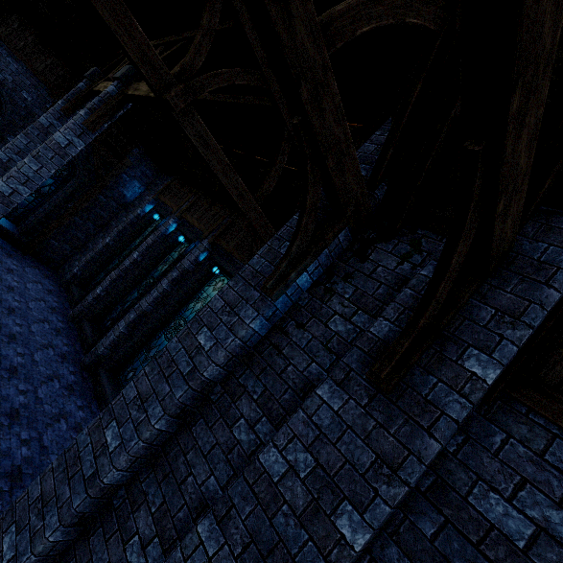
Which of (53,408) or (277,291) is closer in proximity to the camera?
(277,291)

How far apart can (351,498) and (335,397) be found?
2.37 ft

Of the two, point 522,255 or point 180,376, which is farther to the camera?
point 180,376

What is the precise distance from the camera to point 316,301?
3.62 meters

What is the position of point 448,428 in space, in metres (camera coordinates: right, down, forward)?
(1.20, 1.06, 2.17)

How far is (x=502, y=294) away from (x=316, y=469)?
205 centimetres

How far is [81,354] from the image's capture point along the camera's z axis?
1049cm

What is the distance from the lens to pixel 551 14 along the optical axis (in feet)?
4.50

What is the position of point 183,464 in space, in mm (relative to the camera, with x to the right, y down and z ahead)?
(-1033, 1941, 3193)

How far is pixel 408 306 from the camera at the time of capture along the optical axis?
110 inches

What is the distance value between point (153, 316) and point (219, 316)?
719cm

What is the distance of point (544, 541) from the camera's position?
6.08 ft

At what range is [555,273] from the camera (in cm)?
242

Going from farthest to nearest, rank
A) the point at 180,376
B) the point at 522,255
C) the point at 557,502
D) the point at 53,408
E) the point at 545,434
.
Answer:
the point at 53,408, the point at 180,376, the point at 522,255, the point at 545,434, the point at 557,502

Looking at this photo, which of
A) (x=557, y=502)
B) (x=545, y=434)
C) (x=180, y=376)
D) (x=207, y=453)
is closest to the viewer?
(x=557, y=502)

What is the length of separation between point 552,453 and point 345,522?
1.50m

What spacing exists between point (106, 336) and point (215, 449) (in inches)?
341

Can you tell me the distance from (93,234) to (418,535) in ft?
56.4

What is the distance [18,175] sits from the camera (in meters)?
6.92

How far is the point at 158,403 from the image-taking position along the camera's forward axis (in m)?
3.42

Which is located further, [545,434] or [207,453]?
[207,453]

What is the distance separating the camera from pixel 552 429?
2124 mm

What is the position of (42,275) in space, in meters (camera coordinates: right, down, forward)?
(-10.35, -0.23, 13.38)
